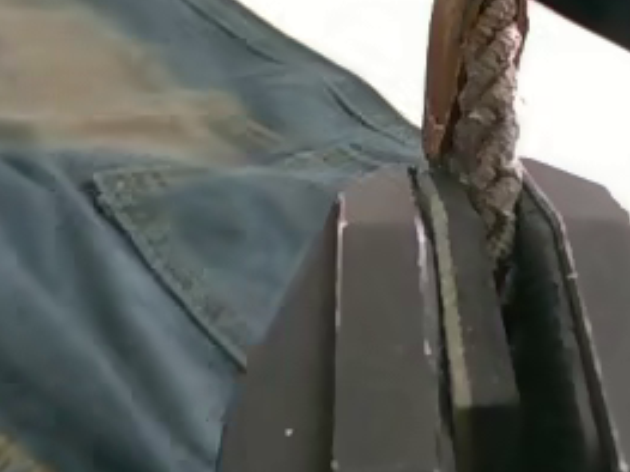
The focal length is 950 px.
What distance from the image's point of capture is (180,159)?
33.6 centimetres

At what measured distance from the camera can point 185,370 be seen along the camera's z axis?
246 mm

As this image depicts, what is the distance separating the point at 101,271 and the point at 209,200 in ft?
0.20

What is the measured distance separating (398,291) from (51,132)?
10.92 inches

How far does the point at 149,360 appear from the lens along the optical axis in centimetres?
24.1

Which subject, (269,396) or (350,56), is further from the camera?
(350,56)

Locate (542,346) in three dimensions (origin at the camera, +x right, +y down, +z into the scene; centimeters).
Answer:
(1.6, 0.8, 6.6)

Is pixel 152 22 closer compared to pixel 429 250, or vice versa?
pixel 429 250

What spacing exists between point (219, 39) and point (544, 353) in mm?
402

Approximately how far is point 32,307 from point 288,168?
137 millimetres

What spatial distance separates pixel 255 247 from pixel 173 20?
183 millimetres

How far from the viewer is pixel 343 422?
59 mm

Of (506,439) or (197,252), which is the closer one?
(506,439)

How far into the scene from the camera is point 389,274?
0.224ft

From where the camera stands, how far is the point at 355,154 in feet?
1.26

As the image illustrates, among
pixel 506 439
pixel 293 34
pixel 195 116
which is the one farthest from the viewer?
pixel 293 34

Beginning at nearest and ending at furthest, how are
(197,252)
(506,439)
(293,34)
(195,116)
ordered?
(506,439) → (197,252) → (195,116) → (293,34)

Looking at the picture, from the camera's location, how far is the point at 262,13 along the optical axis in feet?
1.71

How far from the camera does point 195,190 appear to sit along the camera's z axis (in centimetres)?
31.7

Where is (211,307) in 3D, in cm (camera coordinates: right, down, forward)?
(-3.0, 2.0, 27.5)

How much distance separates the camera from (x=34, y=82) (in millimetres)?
355

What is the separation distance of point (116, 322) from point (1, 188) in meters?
0.06

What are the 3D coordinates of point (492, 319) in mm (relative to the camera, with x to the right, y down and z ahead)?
(13, 6, 66)
